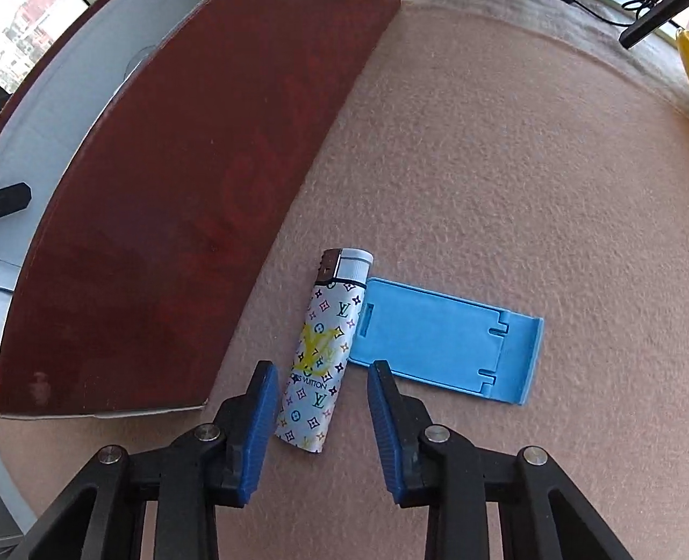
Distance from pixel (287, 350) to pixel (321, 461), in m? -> 0.050 m
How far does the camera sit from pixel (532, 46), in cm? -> 16.9 cm
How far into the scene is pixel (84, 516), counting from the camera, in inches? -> 1.6 in
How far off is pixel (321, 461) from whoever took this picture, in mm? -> 124 mm
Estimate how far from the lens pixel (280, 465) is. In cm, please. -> 12.5 cm
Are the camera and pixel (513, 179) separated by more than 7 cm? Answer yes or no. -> Yes
